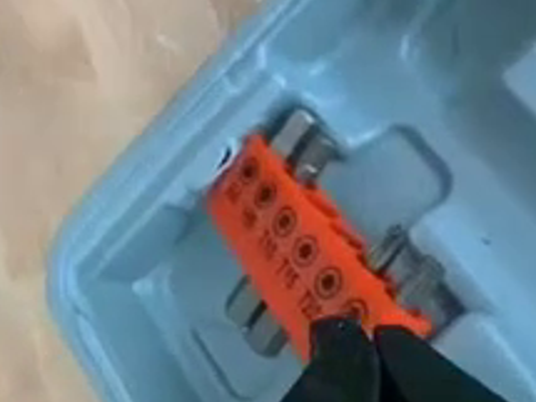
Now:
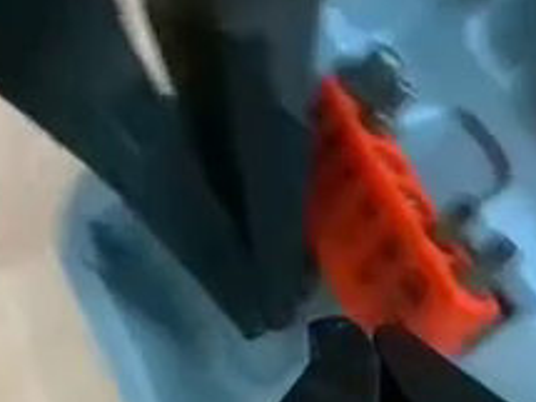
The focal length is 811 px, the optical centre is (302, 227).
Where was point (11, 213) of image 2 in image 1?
[21, 233]
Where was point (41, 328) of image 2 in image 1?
[54, 338]
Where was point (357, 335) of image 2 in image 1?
on the gripper
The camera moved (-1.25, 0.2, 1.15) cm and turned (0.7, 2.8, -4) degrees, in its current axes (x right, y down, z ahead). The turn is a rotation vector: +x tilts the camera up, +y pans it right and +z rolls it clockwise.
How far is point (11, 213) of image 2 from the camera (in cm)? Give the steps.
Same point in image 1: (21, 233)
Lens distortion: small
Without the rotation = (21, 233) rotated by (-0.7, -2.8, 4) degrees = (-24, 222)
Disparity in x = -24 − 11 = -35 px
Pixels from centre = -24 − 302 = -326 px
Depth = (focal length × move right − pixels from centre × move ahead) / disparity = (811 × (-1.25) − (-326) × 1.15) / (-35) = (-1013.75 − (-374.9)) / (-35) = -638.85 / (-35) = 18.3 cm
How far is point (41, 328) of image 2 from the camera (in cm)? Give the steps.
Same point in image 1: (54, 338)
Lens distortion: small
Without the rotation = (54, 338) rotated by (-0.7, -2.8, 4) degrees = (2, 331)
Disparity in x = 2 − 41 = -39 px
Pixels from centre = 2 − 302 = -300 px
Depth = (focal length × move right − pixels from centre × move ahead) / disparity = (811 × (-1.25) − (-300) × 1.15) / (-39) = (-1013.75 − (-345)) / (-39) = -668.75 / (-39) = 17.1 cm
